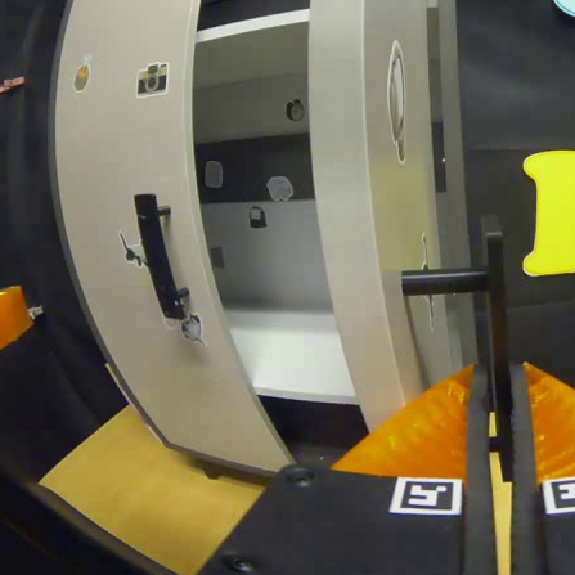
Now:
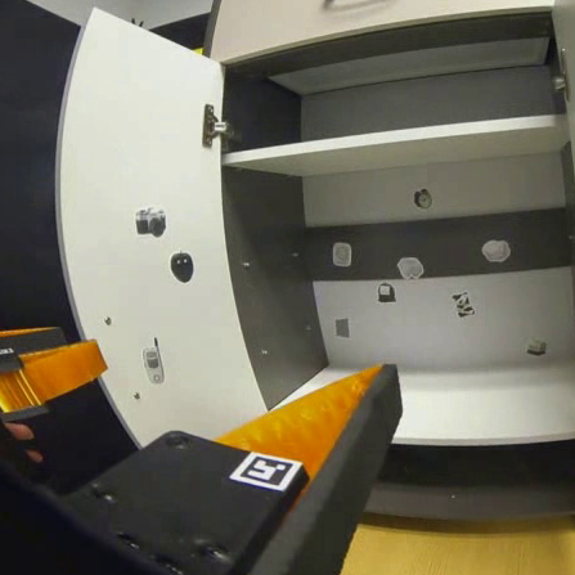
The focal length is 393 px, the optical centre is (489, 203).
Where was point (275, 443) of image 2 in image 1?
on the gripper
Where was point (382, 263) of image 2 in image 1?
[252, 183]
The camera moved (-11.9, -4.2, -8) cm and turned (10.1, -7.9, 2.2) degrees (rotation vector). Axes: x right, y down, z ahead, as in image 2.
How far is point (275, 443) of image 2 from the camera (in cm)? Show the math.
Same point in image 1: it moves with the camera, so can't triangulate
Depth ≈ 7.2 cm
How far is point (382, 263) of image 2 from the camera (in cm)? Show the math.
Same point in image 1: (252, 183)
Lens distortion: too large to triangulate
Depth ≈ 67.6 cm
